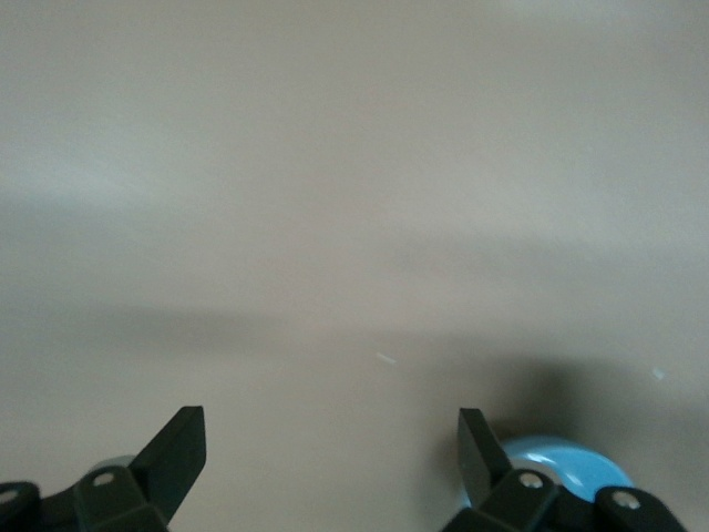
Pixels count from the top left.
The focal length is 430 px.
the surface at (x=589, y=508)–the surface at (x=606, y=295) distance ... 11in
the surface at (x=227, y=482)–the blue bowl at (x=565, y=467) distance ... 10in
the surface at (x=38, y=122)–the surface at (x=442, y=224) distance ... 11in
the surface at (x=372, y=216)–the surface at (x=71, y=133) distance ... 9in
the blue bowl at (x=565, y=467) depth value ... 13in
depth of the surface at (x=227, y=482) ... 13in
